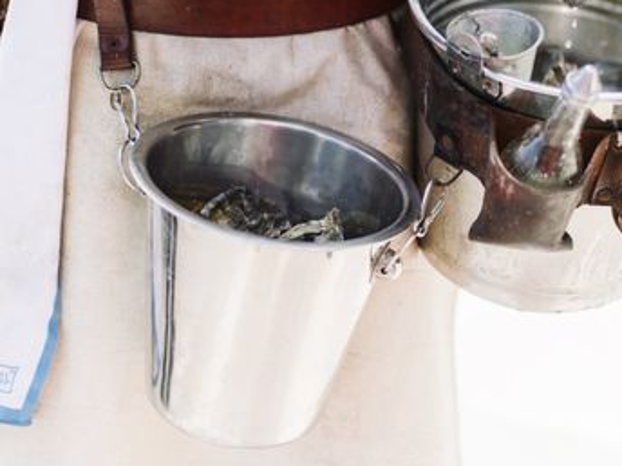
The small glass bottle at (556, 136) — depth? 1.699 m.
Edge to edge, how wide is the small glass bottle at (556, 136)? 0.043 m.
